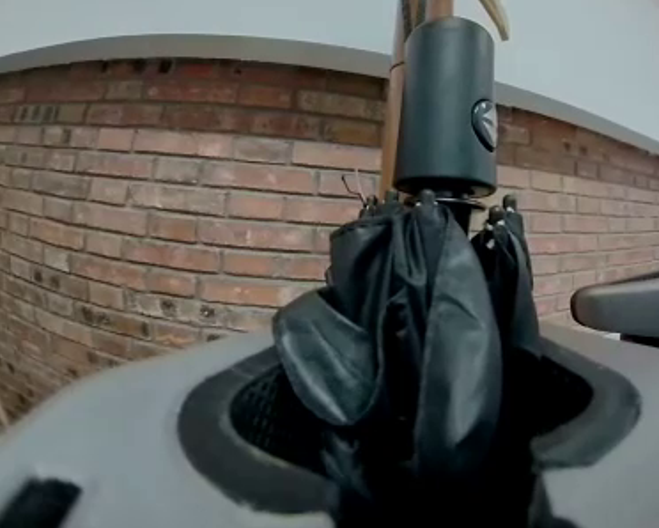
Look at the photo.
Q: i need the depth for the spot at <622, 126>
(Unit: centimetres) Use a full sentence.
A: In this image, the depth of the spot at <622, 126> is roughly 35.7 centimetres.
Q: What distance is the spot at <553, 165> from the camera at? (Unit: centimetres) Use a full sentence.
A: The camera sees the spot at <553, 165> at a depth of 52.2 centimetres.
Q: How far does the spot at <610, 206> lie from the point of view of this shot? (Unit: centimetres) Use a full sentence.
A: The z-distance from the camera to the spot at <610, 206> is 54.3 centimetres.
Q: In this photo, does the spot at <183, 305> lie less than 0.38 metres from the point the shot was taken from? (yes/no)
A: no
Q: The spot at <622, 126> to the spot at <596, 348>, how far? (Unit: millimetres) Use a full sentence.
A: The spot at <622, 126> and the spot at <596, 348> sit about 818 millimetres from each other.
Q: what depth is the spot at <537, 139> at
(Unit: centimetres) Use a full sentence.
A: In this image, the depth of the spot at <537, 139> is roughly 50.7 centimetres.
